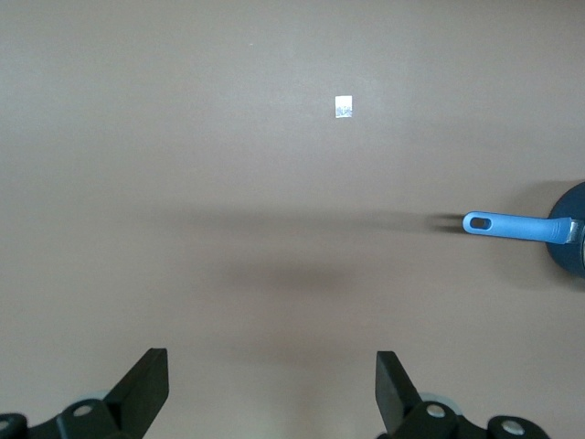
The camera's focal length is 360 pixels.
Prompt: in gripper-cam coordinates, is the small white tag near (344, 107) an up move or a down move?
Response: Up.

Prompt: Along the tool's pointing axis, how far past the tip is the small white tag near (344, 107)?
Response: 37.8 centimeters.

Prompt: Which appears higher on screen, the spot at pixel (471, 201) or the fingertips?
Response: The spot at pixel (471, 201).

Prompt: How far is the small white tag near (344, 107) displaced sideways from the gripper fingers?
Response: Right 8.2 centimeters.

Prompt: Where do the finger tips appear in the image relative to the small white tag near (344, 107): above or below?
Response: Below.

